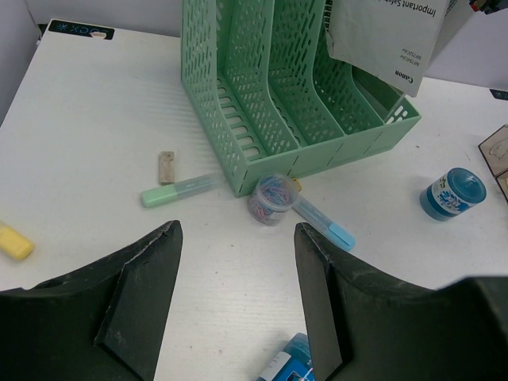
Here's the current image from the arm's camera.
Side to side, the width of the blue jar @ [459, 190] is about 6.1 centimeters.
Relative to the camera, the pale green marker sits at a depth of 42.8 centimeters.
